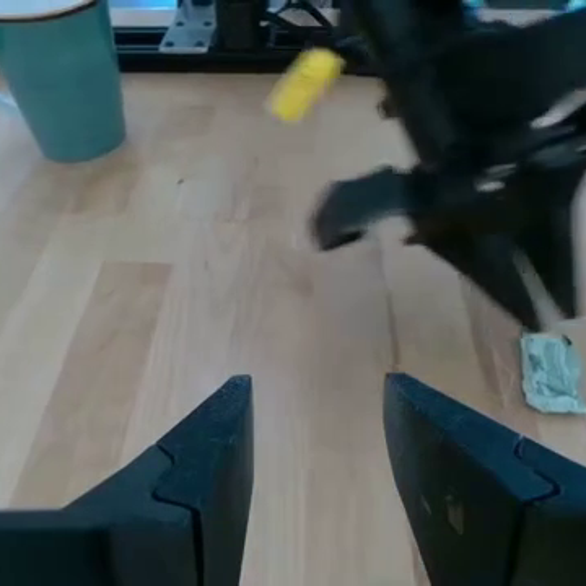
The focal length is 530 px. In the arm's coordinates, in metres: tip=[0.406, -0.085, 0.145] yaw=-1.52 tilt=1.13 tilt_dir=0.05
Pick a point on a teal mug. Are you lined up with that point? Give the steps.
Teal mug: pixel (46, 34)
Going straight down, the gripper lands: below the picture
Offset right in the picture ≈ -0.163 m
Offset up in the picture ≈ 0.319 m
Picture right, in the arm's axes = (cos(yaw), sin(yaw)) = (cos(-1.52), sin(-1.52)) = (0.051, -0.999)
Picture up, in the arm's axes = (-sin(yaw), cos(yaw)) = (0.999, 0.051)
Move = offset right × picture right + offset up × picture up = -0.163 × (0.051, -0.999) + 0.319 × (0.999, 0.051) = (0.310, 0.179) m
Target = tip + move = (0.406, -0.085) + (0.310, 0.179) = (0.716, 0.094) m
Distance to move = √(0.310² + 0.179²) = 0.358 m
Lined up (within 0.02 m)? 0.358 ≥ 0.02, so no
